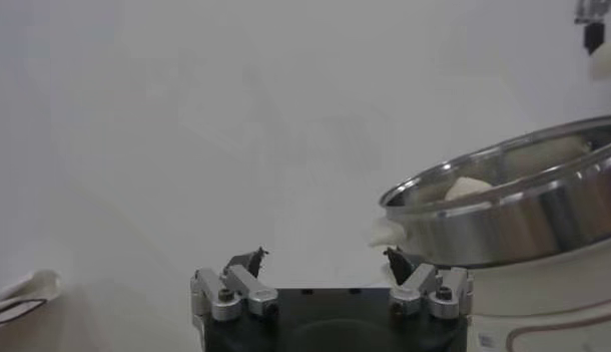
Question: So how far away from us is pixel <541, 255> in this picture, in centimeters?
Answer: About 29.8 cm

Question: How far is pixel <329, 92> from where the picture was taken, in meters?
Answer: About 0.706 m

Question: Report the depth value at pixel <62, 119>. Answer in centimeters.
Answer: About 62.9 cm

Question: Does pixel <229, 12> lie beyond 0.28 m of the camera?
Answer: Yes

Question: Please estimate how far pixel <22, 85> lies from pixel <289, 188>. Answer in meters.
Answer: About 0.540 m

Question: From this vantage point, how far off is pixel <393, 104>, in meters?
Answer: About 0.725 m

